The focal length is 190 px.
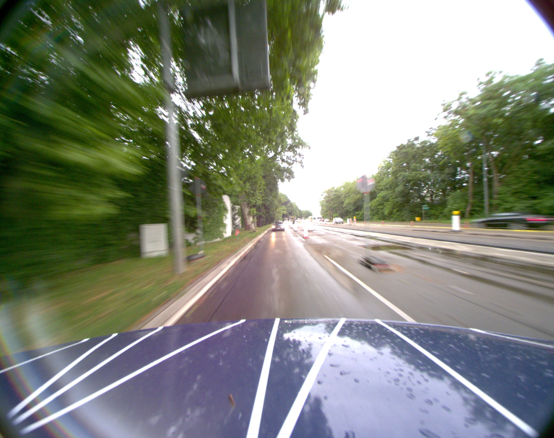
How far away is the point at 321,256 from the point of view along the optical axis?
8528 mm

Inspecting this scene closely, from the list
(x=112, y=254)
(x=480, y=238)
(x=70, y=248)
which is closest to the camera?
(x=70, y=248)

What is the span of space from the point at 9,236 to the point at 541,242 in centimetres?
1772

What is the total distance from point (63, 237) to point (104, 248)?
1.39m

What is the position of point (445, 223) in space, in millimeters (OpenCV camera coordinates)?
(23064, 320, 26866)

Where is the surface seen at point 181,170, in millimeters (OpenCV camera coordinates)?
(-2606, -1373, 5244)

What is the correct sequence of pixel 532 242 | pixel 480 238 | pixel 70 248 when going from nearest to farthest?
pixel 70 248, pixel 532 242, pixel 480 238

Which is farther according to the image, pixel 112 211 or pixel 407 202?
pixel 407 202

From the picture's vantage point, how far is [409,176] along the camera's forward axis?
108 ft

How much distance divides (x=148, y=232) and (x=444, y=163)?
3942cm

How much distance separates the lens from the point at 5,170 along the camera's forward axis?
11.7ft

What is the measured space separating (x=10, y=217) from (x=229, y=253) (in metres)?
5.98

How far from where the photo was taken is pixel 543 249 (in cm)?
753

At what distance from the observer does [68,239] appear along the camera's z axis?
583 centimetres

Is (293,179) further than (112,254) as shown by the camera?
Yes

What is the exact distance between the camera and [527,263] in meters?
6.24

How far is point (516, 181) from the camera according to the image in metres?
20.8

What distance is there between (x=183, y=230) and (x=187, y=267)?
209 inches

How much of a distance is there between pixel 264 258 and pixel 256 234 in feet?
34.8

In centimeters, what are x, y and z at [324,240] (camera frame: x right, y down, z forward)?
(340, 142, 1410)

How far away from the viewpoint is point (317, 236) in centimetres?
1789

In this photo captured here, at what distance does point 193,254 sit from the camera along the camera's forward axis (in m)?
9.00

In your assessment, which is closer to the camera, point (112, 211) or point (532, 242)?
point (112, 211)
